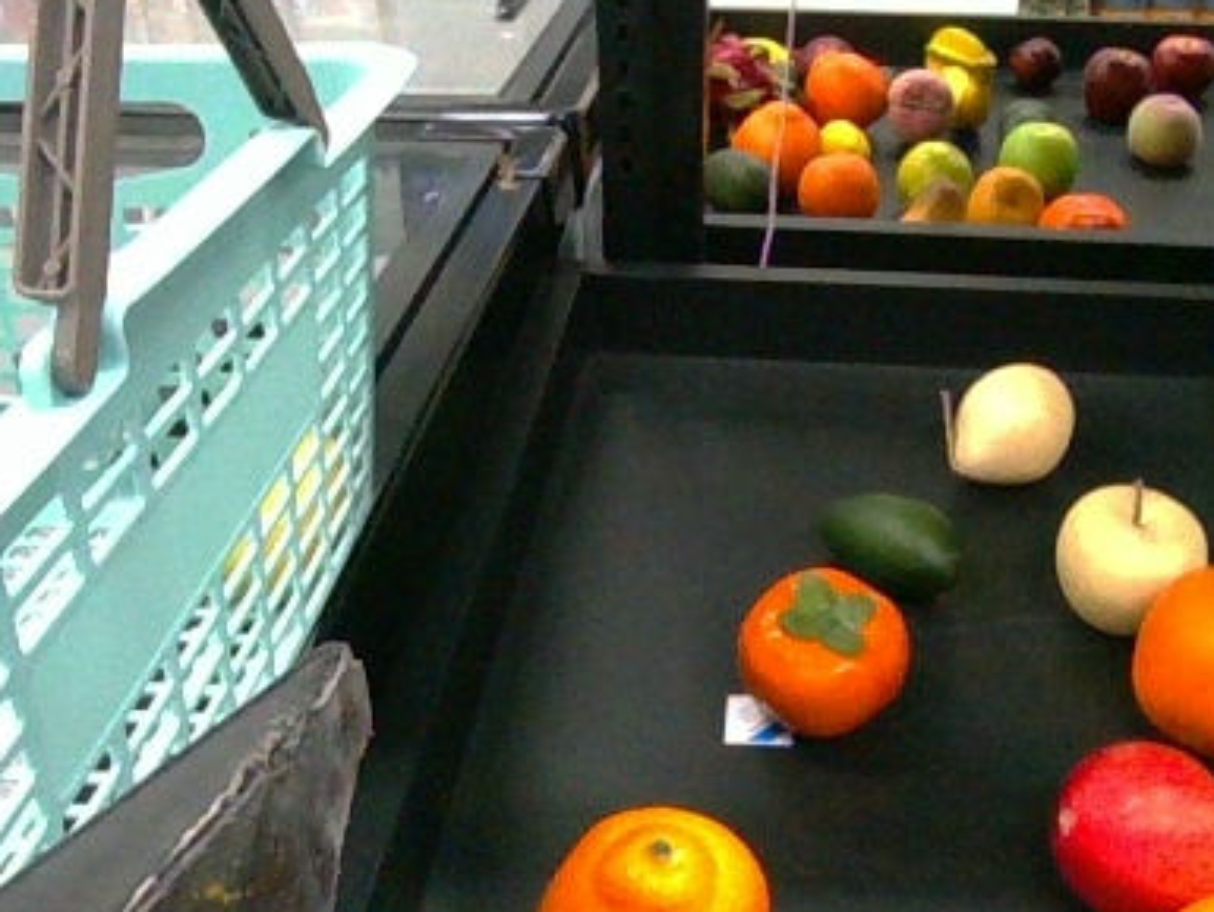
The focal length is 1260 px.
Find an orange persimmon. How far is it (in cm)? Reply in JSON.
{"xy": [824, 651], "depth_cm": 62.4}
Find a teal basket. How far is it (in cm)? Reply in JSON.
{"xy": [61, 456], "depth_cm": 23.7}
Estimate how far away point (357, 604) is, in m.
0.51
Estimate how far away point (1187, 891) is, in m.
0.52
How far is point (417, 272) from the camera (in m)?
0.76
